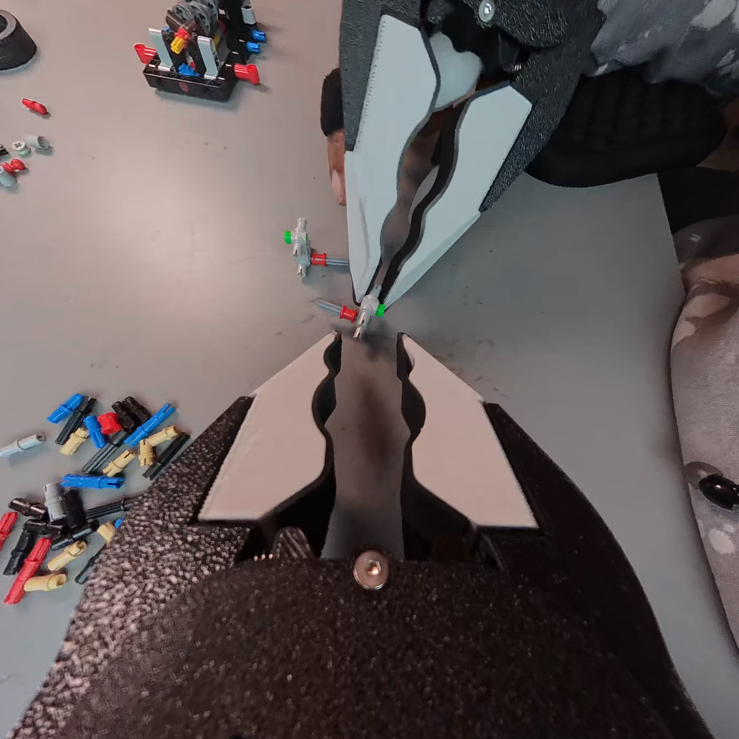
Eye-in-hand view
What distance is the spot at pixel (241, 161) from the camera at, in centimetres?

It's roughly 20.8 centimetres from the lens.

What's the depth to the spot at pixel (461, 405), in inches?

3.7 inches, roughly.

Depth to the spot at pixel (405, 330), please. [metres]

0.177 metres or so.

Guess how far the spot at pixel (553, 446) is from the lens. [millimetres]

About 161 millimetres.

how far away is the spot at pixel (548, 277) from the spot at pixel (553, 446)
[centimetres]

I get 10.5 centimetres.

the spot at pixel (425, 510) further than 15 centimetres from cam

No

